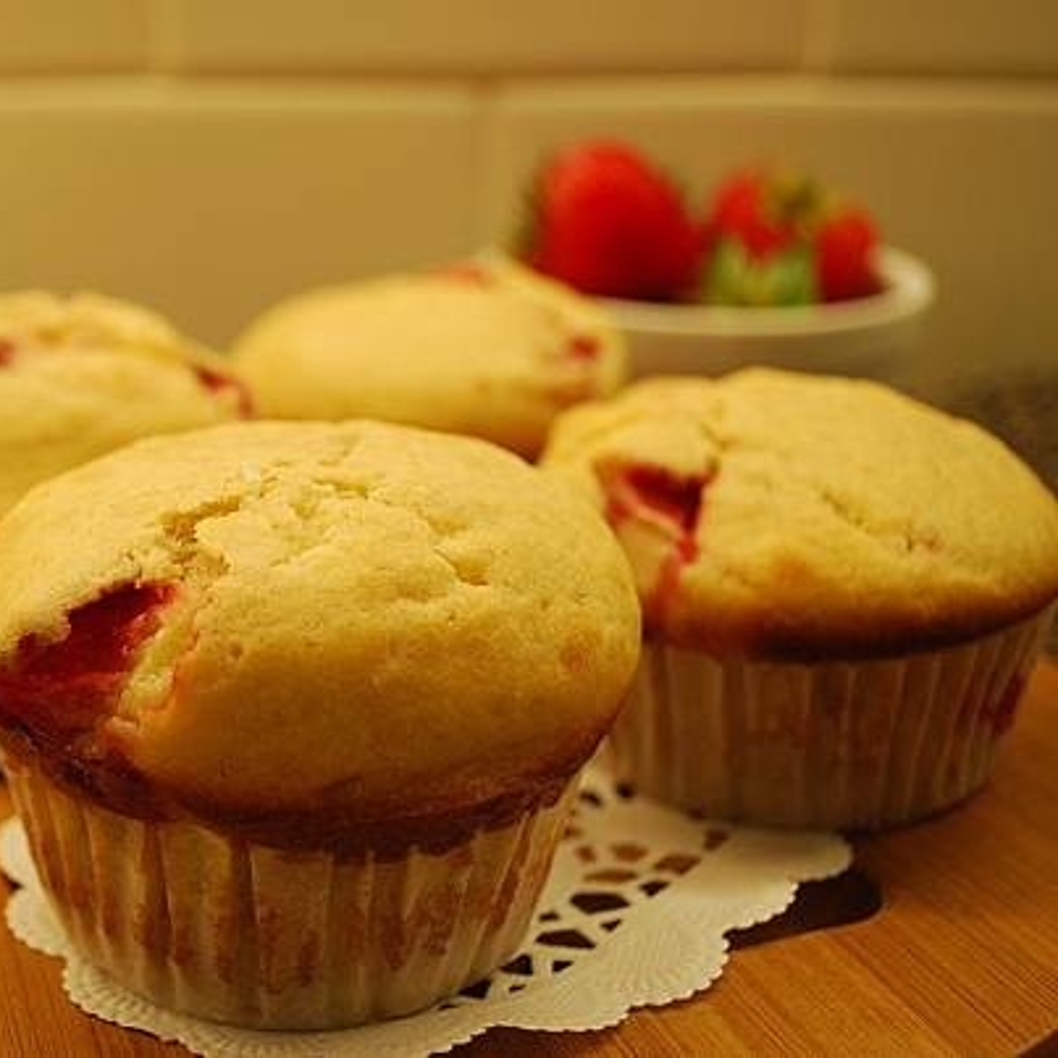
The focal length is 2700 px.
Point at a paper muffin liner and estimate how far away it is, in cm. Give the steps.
Location: (282, 912)
Endpoints: (51, 896), (523, 928)
Size in the image = sqrt((523 - 51)**2 + (928 - 896)**2) = 473 px
True size ~ 6.4 cm
Depth = focal length * true size / size in the image = 2700 * 6.4 / 473 = 36.5 cm
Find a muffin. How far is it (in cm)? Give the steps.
Location: (295, 707)
Endpoints: (6, 760), (636, 649)
Size in the image = sqrt((636 - 6)**2 + (760 - 649)**2) = 640 px
True size ~ 8.5 cm
Depth = focal length * true size / size in the image = 2700 * 8.5 / 640 = 35.9 cm
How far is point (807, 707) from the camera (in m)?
0.394
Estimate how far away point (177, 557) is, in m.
0.358
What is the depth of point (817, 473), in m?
0.396
